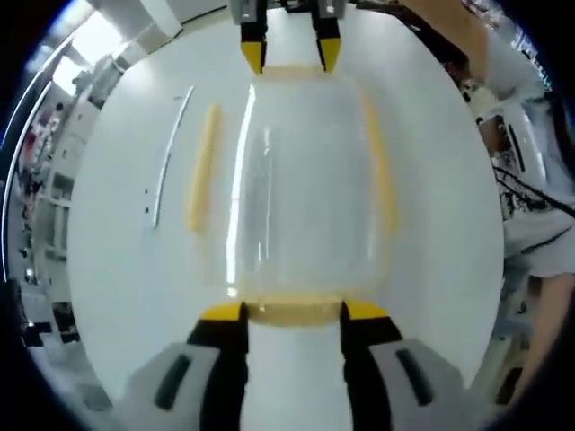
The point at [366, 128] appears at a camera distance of 22 cm.
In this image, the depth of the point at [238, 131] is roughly 24 cm.
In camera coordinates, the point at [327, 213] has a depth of 21 cm.
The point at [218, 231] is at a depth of 22 cm.
